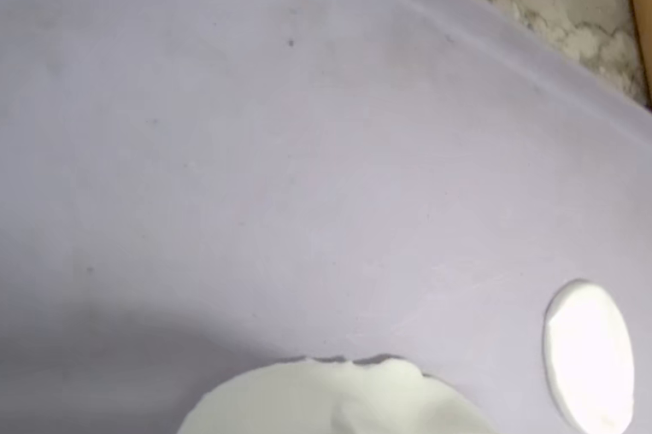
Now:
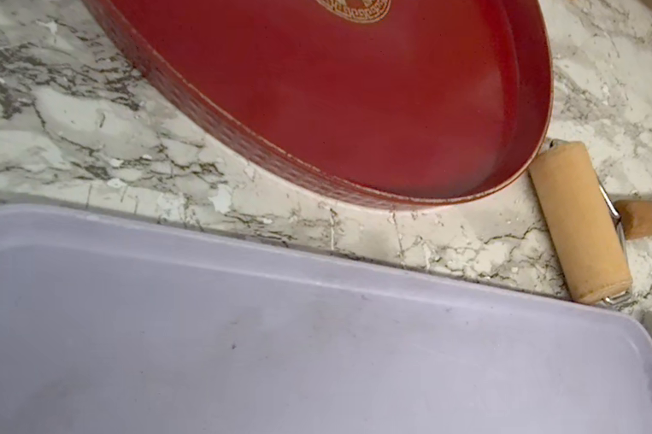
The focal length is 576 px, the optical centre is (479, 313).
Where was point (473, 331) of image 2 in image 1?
[562, 124]
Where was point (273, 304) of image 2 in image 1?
[341, 4]
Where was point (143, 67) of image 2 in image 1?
out of view
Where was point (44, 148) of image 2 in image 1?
out of view
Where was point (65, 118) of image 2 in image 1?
out of view
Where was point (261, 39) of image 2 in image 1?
out of view
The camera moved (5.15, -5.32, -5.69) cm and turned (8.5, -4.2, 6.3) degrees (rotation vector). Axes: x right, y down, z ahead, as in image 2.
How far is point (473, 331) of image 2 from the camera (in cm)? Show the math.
In image 1: (562, 124)
Lens distortion: small, but non-square pixels can throw off triangulation
Depth by eye ≈ 31.5 cm
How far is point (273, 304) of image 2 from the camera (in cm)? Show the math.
In image 1: (341, 4)
Lens distortion: small, but non-square pixels can throw off triangulation
Depth by eye ≈ 24.6 cm
